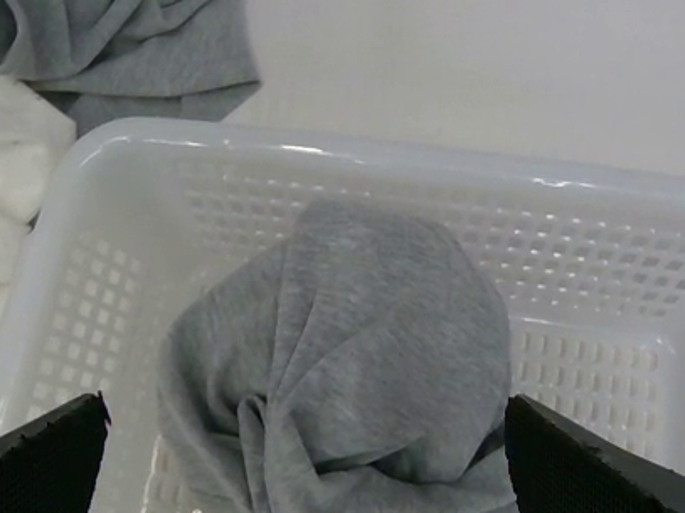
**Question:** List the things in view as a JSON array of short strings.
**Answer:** ["white plastic basket", "grey cloth in the basket", "grey cloth outside the basket", "white cloth-like item", "white surface", "black gripper fingers"]

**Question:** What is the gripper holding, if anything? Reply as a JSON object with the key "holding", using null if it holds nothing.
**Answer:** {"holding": null}

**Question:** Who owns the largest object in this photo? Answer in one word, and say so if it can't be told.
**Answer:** Unknown

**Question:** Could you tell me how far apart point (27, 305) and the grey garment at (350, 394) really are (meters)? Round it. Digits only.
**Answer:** 0.14

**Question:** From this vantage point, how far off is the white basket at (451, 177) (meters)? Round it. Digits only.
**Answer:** 0.28

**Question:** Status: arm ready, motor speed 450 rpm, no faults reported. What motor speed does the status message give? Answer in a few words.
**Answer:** 450 rpm

